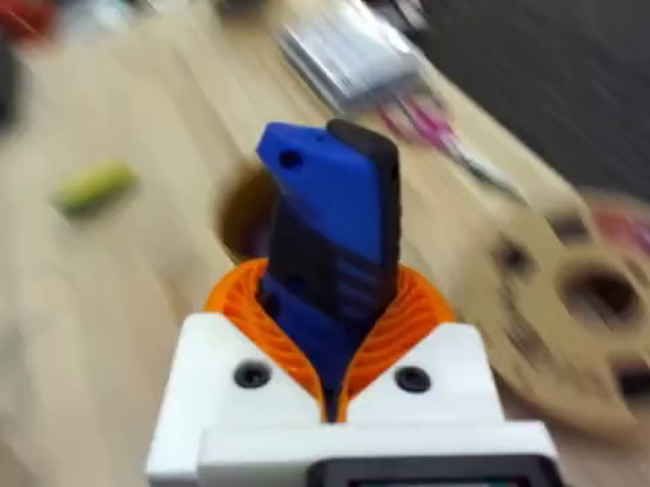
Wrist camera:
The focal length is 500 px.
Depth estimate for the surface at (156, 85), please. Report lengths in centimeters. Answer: ~66.7 cm
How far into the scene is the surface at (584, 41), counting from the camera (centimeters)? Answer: ~159.9 cm
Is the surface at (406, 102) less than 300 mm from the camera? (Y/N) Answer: N
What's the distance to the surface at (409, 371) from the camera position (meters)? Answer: ~0.128 m
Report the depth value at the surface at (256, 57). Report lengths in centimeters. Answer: ~68.5 cm
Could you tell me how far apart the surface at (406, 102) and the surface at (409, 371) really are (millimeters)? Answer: ~520 mm
